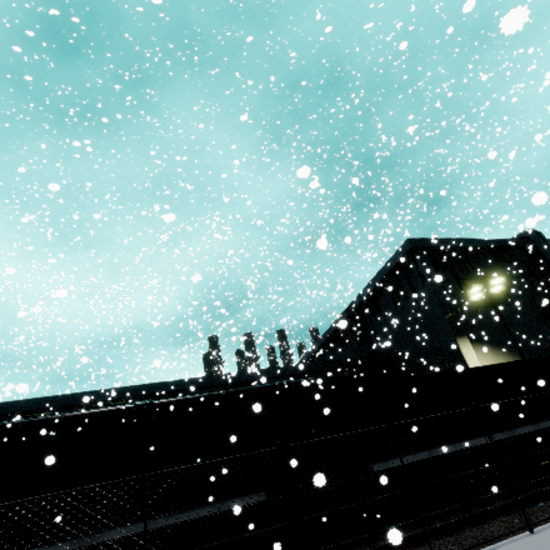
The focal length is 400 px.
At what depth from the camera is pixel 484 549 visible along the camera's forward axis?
647 centimetres

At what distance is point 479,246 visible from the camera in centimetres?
3073

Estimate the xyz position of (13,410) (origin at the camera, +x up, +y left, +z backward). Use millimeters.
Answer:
(-8445, 16048, -24953)

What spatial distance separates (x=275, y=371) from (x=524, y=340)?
1817 centimetres

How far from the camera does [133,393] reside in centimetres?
2736

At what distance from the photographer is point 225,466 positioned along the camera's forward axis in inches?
429

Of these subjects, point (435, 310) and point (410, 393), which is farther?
point (435, 310)

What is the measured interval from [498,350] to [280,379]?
1582 centimetres

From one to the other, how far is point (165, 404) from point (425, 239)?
71.3 feet

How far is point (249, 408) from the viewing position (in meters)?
12.0

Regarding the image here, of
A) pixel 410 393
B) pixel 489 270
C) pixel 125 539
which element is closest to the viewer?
pixel 125 539

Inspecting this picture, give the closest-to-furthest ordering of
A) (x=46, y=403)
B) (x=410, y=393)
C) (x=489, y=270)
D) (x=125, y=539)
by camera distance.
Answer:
(x=125, y=539) < (x=410, y=393) < (x=46, y=403) < (x=489, y=270)

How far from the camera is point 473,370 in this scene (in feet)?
49.1

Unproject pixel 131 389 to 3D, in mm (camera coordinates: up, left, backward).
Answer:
(-7928, 9729, -27478)

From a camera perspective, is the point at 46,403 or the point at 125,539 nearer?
the point at 125,539

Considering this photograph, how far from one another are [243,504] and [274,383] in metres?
19.9

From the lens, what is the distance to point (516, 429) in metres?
14.0

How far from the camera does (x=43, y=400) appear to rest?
25.7 metres

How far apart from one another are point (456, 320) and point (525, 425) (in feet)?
41.7

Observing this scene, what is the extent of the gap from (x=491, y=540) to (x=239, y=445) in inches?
265

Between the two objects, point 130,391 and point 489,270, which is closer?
point 130,391

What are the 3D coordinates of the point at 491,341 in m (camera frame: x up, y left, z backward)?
(-4.70, -14.86, -26.83)

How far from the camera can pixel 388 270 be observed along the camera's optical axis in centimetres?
3099
